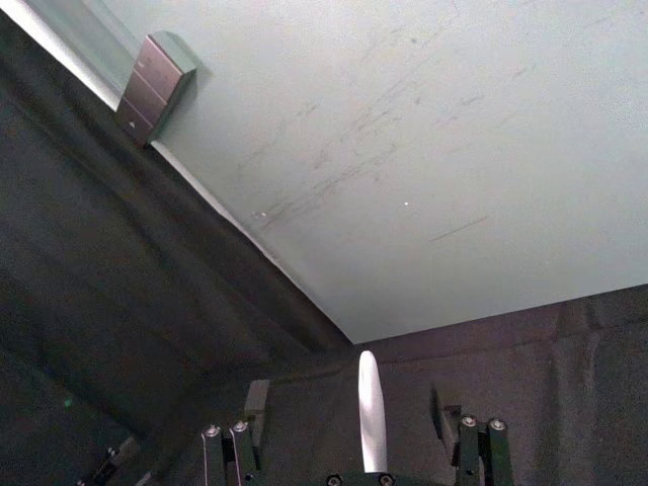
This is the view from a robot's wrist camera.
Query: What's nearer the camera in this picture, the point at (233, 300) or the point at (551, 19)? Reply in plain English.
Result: The point at (551, 19).
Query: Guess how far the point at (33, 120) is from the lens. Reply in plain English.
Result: 0.85 m or so.
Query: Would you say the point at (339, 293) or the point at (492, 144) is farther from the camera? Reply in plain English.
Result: The point at (339, 293) lies farther out.
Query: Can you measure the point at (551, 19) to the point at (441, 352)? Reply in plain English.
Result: I get 0.42 m.
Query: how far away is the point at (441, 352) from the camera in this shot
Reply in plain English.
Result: The camera is 0.41 m from the point at (441, 352).
